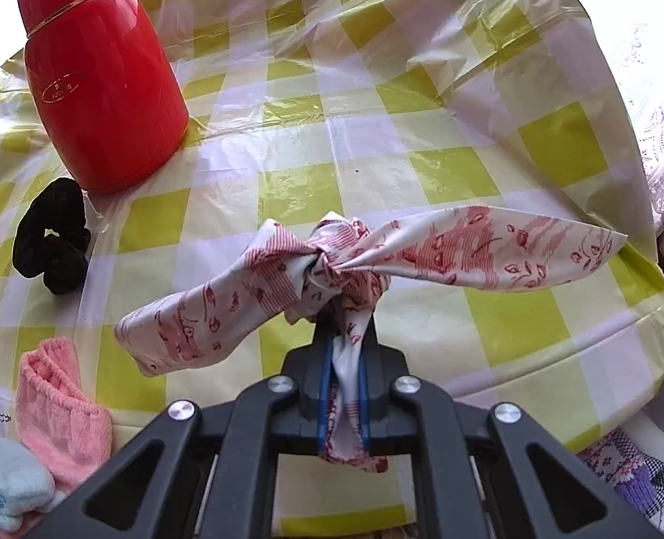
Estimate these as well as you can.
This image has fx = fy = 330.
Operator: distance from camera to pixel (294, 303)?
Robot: 108 mm.
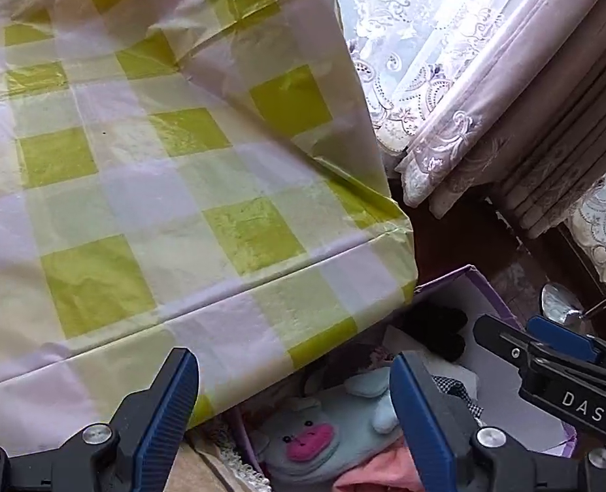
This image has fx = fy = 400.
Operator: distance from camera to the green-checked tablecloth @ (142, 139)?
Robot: 280 mm.
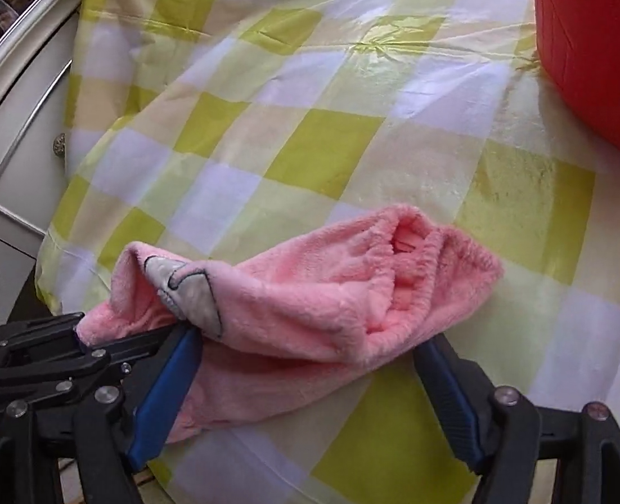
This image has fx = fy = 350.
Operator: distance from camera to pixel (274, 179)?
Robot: 186 mm.
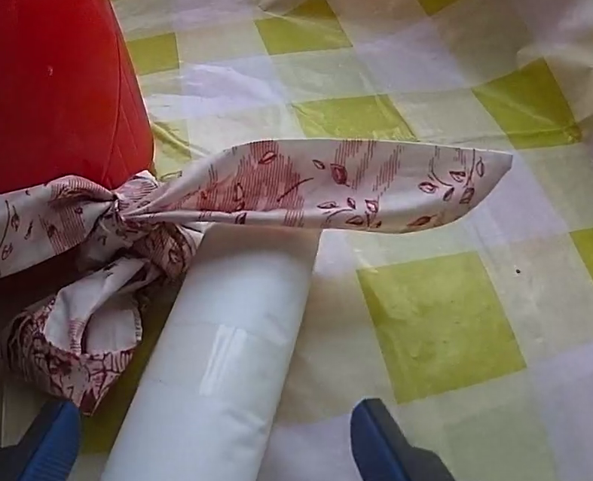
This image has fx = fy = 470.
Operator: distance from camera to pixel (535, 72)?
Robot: 240 mm.
